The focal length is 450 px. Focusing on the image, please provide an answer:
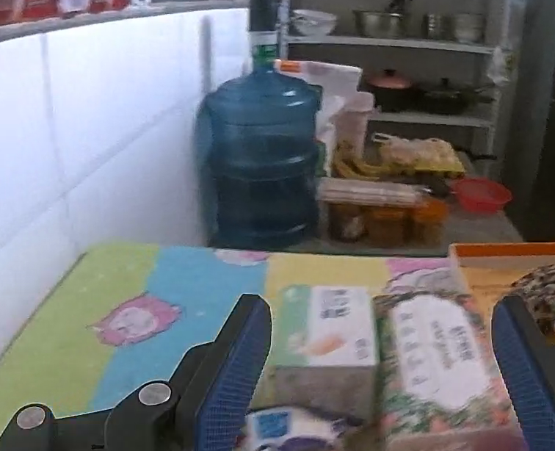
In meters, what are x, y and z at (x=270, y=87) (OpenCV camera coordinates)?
(-0.023, -0.307, 0.989)

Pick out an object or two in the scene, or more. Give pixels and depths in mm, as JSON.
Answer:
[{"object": "green box", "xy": [328, 341], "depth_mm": 286}]

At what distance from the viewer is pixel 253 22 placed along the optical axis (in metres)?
0.936

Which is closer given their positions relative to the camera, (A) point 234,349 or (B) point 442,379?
(A) point 234,349

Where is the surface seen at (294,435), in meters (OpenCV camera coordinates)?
(0.004, 0.126, 0.254)

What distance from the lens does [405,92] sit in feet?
6.470

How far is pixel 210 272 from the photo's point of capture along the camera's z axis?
0.484m

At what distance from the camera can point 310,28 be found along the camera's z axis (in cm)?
186.7

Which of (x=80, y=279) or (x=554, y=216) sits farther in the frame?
(x=554, y=216)

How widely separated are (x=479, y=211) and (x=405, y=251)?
317mm

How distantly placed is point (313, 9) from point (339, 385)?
2.162 meters

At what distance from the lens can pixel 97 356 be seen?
14.62 inches

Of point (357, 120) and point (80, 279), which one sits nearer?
point (80, 279)

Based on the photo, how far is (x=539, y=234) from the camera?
74.86 inches

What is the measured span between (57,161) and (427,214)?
822 mm

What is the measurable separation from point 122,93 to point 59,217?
231 mm

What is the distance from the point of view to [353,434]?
0.944 ft

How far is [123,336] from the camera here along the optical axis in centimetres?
39.7
